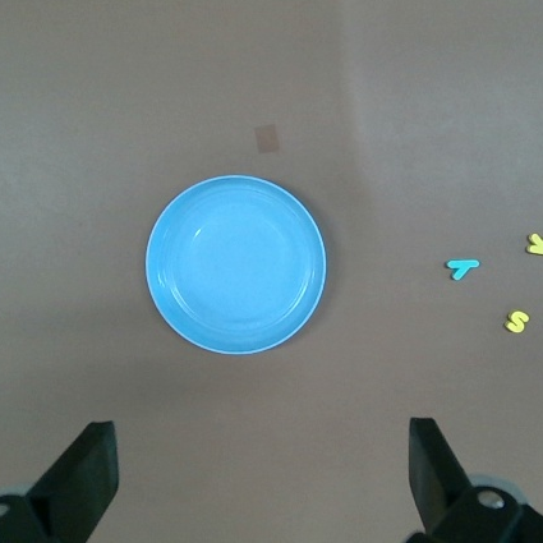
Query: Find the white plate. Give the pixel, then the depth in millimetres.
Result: There isn't a white plate in this view.
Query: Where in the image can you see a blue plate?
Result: <235, 265>
